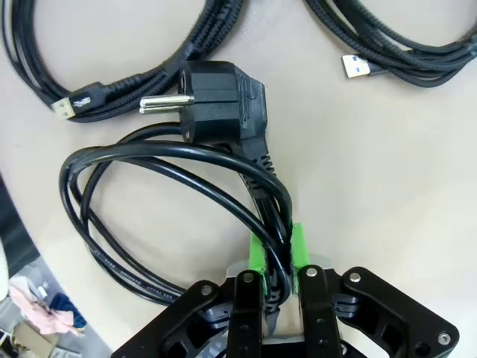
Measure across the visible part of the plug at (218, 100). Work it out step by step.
Real size ≈ 3.7 cm
Opposite edges: (204, 143), (232, 63)
Size in pixels = √((232 − 204)² + (143 − 63)²) = 85 px
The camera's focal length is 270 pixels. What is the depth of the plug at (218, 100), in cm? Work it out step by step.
Depth = focal length × real size / size in pixels = 270 × 3.7 / 85 = 11.8 cm
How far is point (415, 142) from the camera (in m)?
0.141
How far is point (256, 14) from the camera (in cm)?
12.0
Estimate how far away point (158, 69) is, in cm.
12.6
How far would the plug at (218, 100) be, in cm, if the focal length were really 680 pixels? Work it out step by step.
Depth = focal length × real size / size in pixels = 680 × 3.7 / 85 = 29.6 cm
